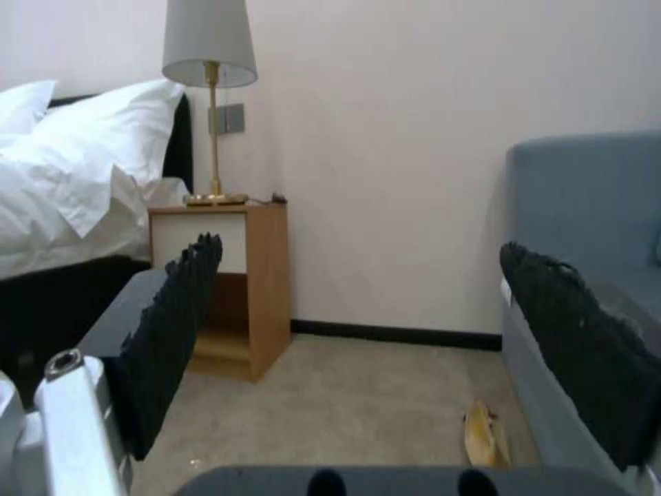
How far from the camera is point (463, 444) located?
0.82 meters

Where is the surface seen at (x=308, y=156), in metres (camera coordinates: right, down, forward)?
(-0.095, -0.285, 1.380)

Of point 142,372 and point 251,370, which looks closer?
point 142,372

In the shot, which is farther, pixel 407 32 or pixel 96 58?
pixel 96 58

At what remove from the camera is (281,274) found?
4.229 ft

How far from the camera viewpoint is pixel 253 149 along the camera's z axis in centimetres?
144.3

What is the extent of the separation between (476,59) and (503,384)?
0.83 m

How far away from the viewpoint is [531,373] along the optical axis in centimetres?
78.1

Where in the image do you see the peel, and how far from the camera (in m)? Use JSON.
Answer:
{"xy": [485, 435], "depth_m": 0.770}

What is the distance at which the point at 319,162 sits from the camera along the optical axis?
136.9 centimetres

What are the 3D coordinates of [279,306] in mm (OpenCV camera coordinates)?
(-196, 165, 1268)

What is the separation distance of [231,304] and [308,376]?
505 mm

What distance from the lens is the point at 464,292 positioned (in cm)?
126.2

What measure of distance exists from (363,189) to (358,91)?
0.28m

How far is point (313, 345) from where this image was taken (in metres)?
1.34

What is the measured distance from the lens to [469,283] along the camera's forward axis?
49.44 inches

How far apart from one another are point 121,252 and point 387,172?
3.089 feet

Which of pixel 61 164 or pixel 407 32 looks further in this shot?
pixel 407 32
